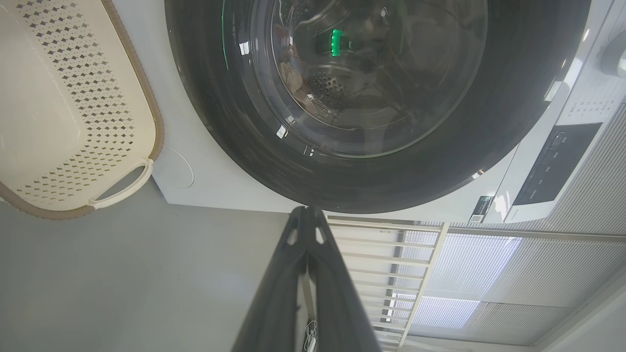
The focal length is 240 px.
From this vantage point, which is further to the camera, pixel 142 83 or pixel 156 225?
pixel 156 225

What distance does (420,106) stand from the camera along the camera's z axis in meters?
0.337

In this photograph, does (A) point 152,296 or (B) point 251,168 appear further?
(A) point 152,296

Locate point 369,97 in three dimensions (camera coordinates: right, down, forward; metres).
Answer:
(0.085, -0.112, 0.356)

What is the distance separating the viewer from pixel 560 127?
303 millimetres

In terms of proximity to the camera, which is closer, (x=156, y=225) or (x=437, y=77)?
(x=437, y=77)

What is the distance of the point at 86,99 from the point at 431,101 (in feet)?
1.717

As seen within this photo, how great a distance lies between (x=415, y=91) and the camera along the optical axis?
334mm

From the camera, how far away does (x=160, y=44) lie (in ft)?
1.086

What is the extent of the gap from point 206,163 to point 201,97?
6.35 inches

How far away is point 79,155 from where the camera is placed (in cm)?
35.9

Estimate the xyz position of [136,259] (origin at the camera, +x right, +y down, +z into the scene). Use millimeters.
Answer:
(-379, 189, 497)

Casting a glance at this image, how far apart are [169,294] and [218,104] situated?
20.95 inches

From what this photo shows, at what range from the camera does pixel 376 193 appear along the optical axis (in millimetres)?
365

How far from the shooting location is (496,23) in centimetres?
24.8

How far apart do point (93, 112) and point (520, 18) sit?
58.2 cm

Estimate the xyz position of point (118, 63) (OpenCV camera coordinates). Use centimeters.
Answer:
(-28.3, -15.8, 33.1)

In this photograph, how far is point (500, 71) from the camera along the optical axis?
25.6 centimetres

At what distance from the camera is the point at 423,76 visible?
32.1cm

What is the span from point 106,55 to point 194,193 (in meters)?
0.285

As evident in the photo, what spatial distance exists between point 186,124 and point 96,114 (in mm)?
137
